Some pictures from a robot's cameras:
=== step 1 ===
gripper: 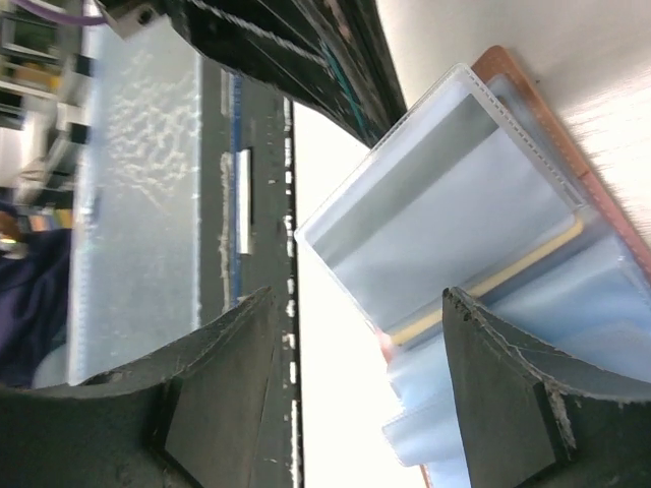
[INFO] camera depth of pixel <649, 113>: 11.5 cm
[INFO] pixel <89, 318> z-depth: 58.3 cm
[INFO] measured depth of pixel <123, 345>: 46.1 cm
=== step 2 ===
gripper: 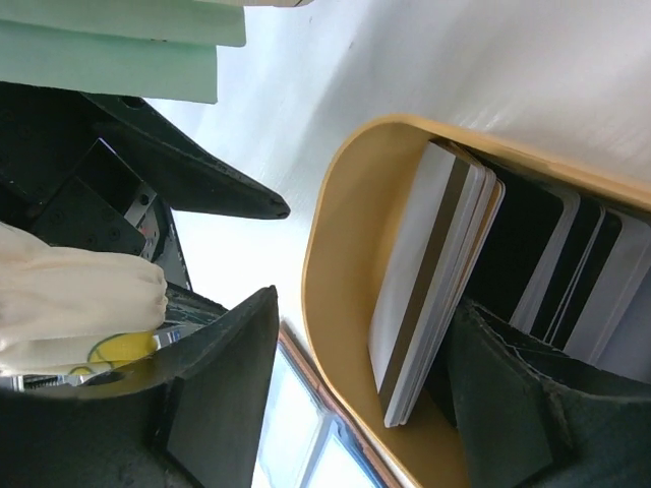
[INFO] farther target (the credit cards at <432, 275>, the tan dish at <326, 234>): the tan dish
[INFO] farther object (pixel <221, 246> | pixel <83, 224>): pixel <221, 246>
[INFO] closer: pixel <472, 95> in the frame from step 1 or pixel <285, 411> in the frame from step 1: pixel <472, 95> in the frame from step 1
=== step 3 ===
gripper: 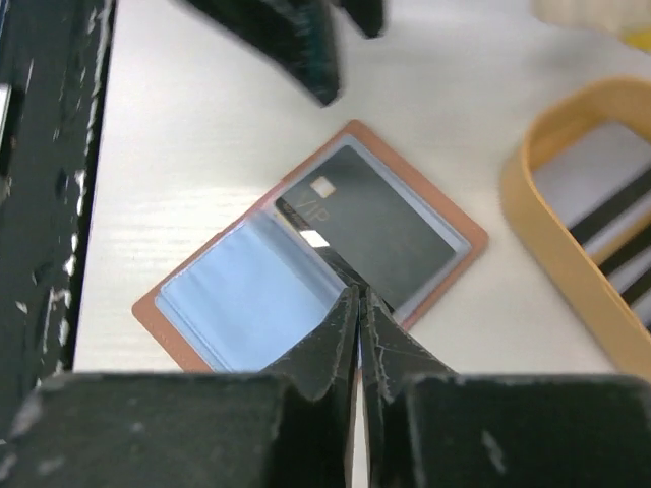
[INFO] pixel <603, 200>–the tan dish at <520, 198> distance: 5.1 cm
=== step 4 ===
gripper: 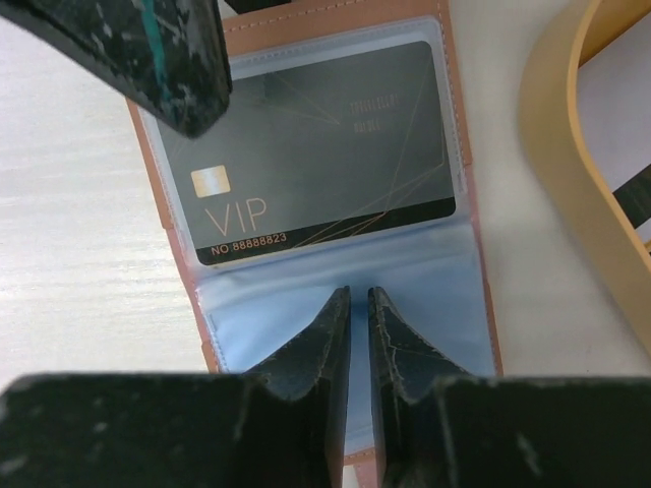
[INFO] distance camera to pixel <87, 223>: 15.7 cm
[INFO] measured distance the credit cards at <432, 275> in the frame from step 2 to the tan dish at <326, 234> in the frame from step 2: 5.6 cm
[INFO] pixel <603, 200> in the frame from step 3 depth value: 22.1 cm
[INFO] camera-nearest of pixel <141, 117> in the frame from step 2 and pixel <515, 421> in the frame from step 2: pixel <515, 421> in the frame from step 2
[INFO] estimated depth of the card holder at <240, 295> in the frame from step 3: 22.7 cm
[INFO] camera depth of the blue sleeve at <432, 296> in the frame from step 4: 14.7 cm
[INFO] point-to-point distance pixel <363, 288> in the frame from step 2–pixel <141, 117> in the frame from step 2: 12.1 cm
